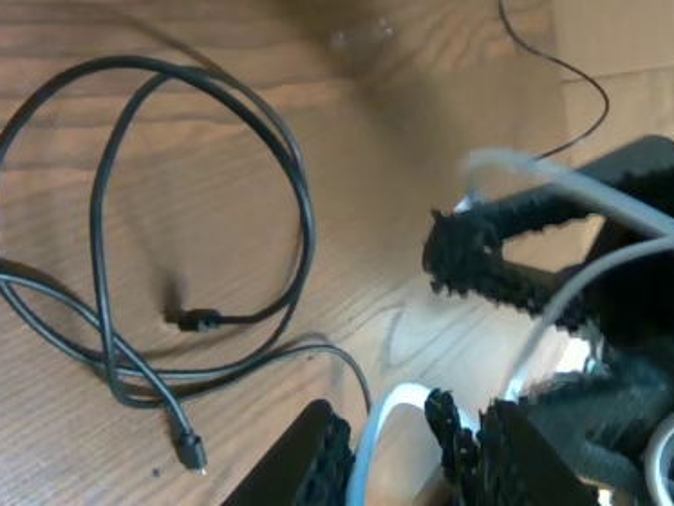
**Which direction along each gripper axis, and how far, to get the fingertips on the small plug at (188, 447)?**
left: 11.9 cm, then down: 16.6 cm, then forward: 15.1 cm

